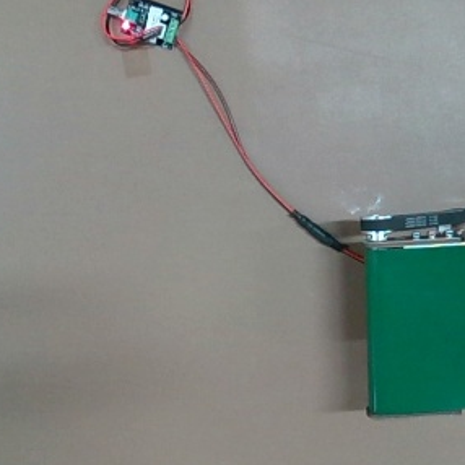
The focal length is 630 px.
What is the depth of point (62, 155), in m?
0.589
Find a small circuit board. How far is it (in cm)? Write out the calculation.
Position in the image: (148, 18)
Opposite edges: (124, 12), (176, 31)
Apparent size = √((176 − 124)² + (31 − 12)²) = 55 px
True size ≈ 5.0 cm
Depth = focal length × true size / apparent size = 630 × 5.0 / 55 = 57.3 cm
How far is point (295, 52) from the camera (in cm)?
57.9
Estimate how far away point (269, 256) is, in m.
0.605
